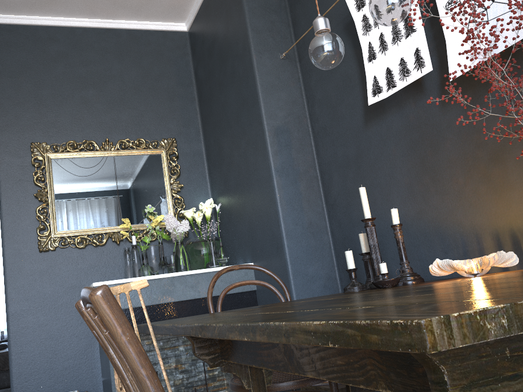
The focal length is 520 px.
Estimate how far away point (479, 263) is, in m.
1.568
